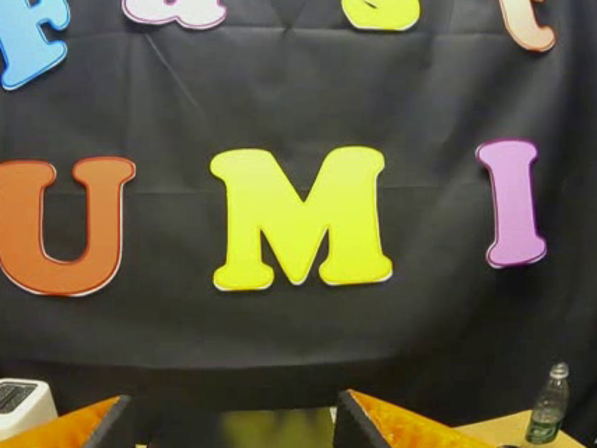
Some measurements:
For the point at (287, 206) and the white toaster @ (2, 410), how much farther from the camera is the first?
11.7 inches, approximately.
For the point at (78, 91) and the point at (249, 441), how much farther from the camera is the first?
11.4 inches, approximately.
For the point at (502, 356) and the small bottle @ (544, 405), how much farther from the camera is the first?
10.8 inches, approximately.
what depth is the point at (413, 112) at
It's about 32.3 inches away.
Where along the depth axis is the point at (494, 11), counting from the camera?
Somewhere near 33.0 inches.
